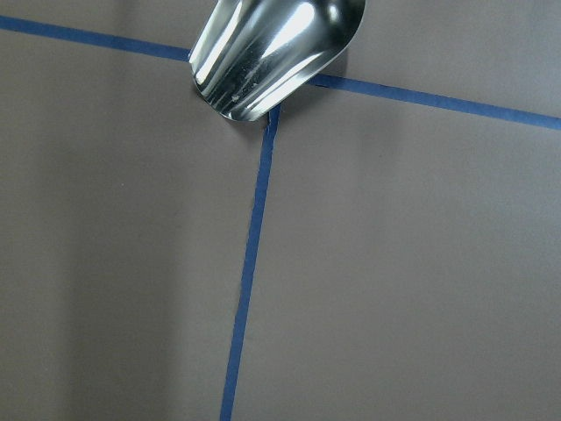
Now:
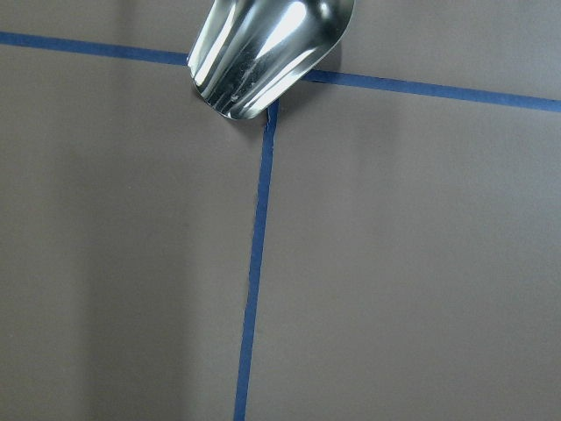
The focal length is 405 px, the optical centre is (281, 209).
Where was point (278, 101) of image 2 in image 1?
[280, 104]
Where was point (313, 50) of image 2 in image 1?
[320, 54]
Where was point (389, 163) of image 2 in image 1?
[390, 173]
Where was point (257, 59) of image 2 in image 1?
[261, 59]
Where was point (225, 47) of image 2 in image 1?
[229, 45]
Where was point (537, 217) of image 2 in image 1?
[534, 234]
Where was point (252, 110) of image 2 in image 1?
[253, 112]
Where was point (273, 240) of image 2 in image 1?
[268, 246]
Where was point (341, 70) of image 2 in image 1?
[346, 76]
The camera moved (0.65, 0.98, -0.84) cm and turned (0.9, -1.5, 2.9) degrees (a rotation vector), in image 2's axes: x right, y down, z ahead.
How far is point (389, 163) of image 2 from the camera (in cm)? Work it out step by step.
Match in image 1: (390, 173)
Lens distortion: small
Without the rotation = (390, 173) rotated by (-0.9, 1.5, -2.9) degrees = (399, 173)
Disparity in x = 399 - 389 = 10 px
Pixels from centre = 399 - 281 = 118 px
Depth = (focal length * move right - pixels from centre * move ahead) / disparity = (405 * 0.65 - 118 * (-0.84)) / 10 = (263.25 - (-99.12)) / 10 = 362.37 / 10 = 36.2 cm
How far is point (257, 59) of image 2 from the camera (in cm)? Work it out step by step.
Match in image 1: (261, 59)
Lens distortion: small
Without the rotation = (261, 59) rotated by (-0.9, 1.5, -2.9) degrees = (264, 67)
Disparity in y = 67 - 59 = 8 px, too small to triangulate
Estimated depth ~ 32.5 cm
